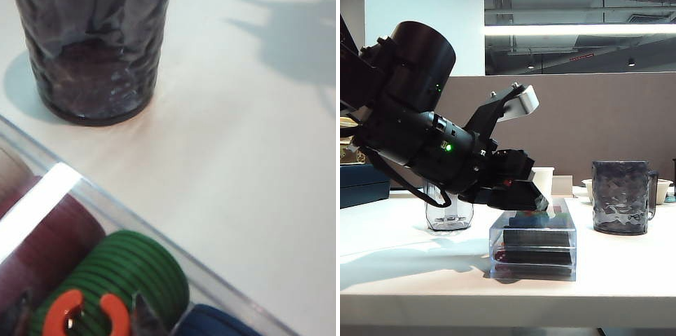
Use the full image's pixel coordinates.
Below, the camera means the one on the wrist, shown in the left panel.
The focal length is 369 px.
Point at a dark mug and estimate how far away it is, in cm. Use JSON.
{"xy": [91, 37], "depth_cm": 16.4}
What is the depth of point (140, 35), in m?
0.17
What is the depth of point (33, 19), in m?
0.17
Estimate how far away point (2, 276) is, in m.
0.12
